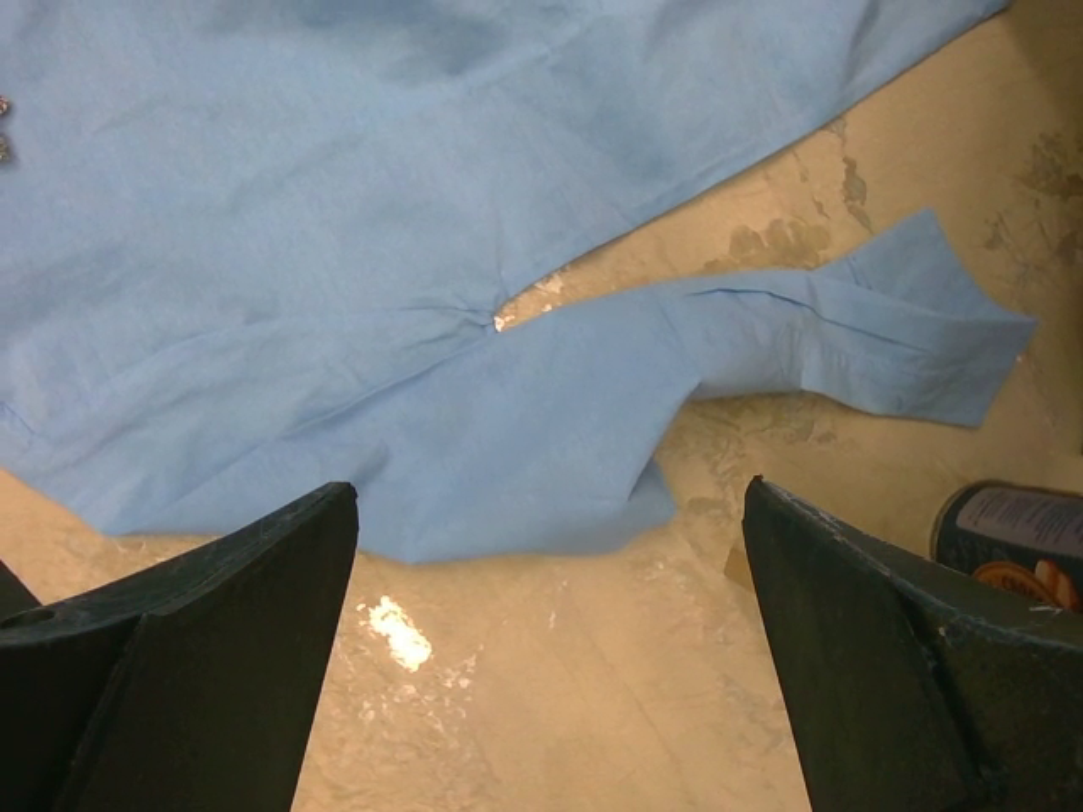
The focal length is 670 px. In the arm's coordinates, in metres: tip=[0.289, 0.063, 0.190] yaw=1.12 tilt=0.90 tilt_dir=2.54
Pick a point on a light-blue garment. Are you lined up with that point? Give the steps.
Light-blue garment: pixel (276, 207)
Going straight down, the gripper lands at: (490, 457)
Gap right in the image ≈ -0.097 m
Gap up in the image ≈ 0.115 m
Image right, in the arm's axes = (cos(yaw), sin(yaw)) = (cos(1.12), sin(1.12)) = (0.436, 0.900)
Image up, in the arm's axes = (-sin(yaw), cos(yaw)) = (-0.900, 0.436)
Move = gap right * image right + gap up * image up = -0.097 * (0.436, 0.900) + 0.115 * (-0.900, 0.436) = (-0.146, -0.037) m
Target = tip + move = (0.289, 0.063) + (-0.146, -0.037) = (0.143, 0.026) m
Distance to move = sqrt((-0.146)^2 + (-0.037)^2) = 0.151 m
Lined up (within 0.02 m)? 0.151 >= 0.02, so no
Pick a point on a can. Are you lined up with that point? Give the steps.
Can: pixel (1012, 537)
Going straight down, the gripper lands at: (490, 457)
Gap right in the image ≈ 0.253 m
Gap up in the image ≈ -0.041 m
Image right, in the arm's axes = (cos(yaw), sin(yaw)) = (cos(1.12), sin(1.12)) = (0.436, 0.900)
Image up, in the arm's axes = (-sin(yaw), cos(yaw)) = (-0.900, 0.436)
Move = gap right * image right + gap up * image up = 0.253 * (0.436, 0.900) + (-0.041) * (-0.900, 0.436) = (0.147, 0.210) m
Target = tip + move = (0.289, 0.063) + (0.147, 0.210) = (0.436, 0.273) m
Distance to move = sqrt(0.147^2 + 0.210^2) = 0.256 m
Lined up (within 0.02 m)? 0.256 >= 0.02, so no
